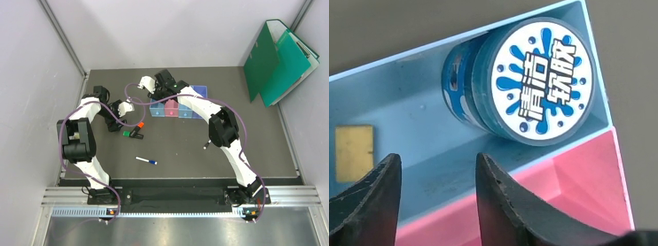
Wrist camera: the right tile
(1) can u tell if the blue round tape roll seen at (540,80) is left or right of gripper
(A) left (B) right
Solution: B
(2) can u tell if the flat tan eraser seen at (354,151) is left or right of gripper
(A) left (B) right
Solution: A
(3) can u tell if the pink plastic bin seen at (580,191) is left or right of gripper
(A) right (B) left
Solution: A
(4) can u tell if the light blue rectangular plastic bin seen at (403,124) is left or right of gripper
(A) left (B) right
Solution: A
(5) What's the distance to the pink plastic bin seen at (580,191) from the camera position?
(A) 17.6in (B) 9.7in (C) 31.7in
Solution: B
(6) How far into the scene is the light blue rectangular plastic bin seen at (403,124), counting from the camera?
(A) 18.2in (B) 8.8in
Solution: B
